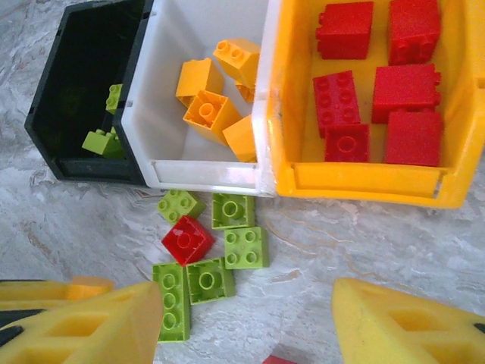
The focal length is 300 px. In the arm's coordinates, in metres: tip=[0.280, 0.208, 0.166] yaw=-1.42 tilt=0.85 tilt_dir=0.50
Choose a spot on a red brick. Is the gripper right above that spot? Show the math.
Red brick: at (187, 240)
Where the gripper would land: (318, 289)
Gap right in the image ≈ -0.103 m
Gap up in the image ≈ 0.043 m
Image right, in the arm's axes = (cos(yaw), sin(yaw)) = (cos(-1.42), sin(-1.42)) = (0.150, -0.989)
Image up, in the arm's axes = (-sin(yaw), cos(yaw)) = (0.989, 0.150)
Move = gap right × image right + gap up × image up = -0.103 × (0.150, -0.989) + 0.043 × (0.989, 0.150) = (0.027, 0.108) m
Target = tip + move = (0.280, 0.208) + (0.027, 0.108) = (0.307, 0.316) m
Length of the move = √(0.027² + 0.108²) = 0.111 m
Lined up (within 0.02 m)? 0.111 ≥ 0.02, so no
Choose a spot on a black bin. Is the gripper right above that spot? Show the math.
Black bin: at (45, 125)
Where the gripper would land: (318, 289)
Gap right in the image ≈ -0.238 m
Gap up in the image ≈ 0.158 m
Image right, in the arm's axes = (cos(yaw), sin(yaw)) = (cos(-1.42), sin(-1.42)) = (0.150, -0.989)
Image up, in the arm's axes = (-sin(yaw), cos(yaw)) = (0.989, 0.150)
Move = gap right × image right + gap up × image up = -0.238 × (0.150, -0.989) + 0.158 × (0.989, 0.150) = (0.121, 0.259) m
Target = tip + move = (0.280, 0.208) + (0.121, 0.259) = (0.401, 0.467) m
Length of the move = √(0.121² + 0.259²) = 0.286 m
Lined up (within 0.02 m)? 0.286 ≥ 0.02, so no
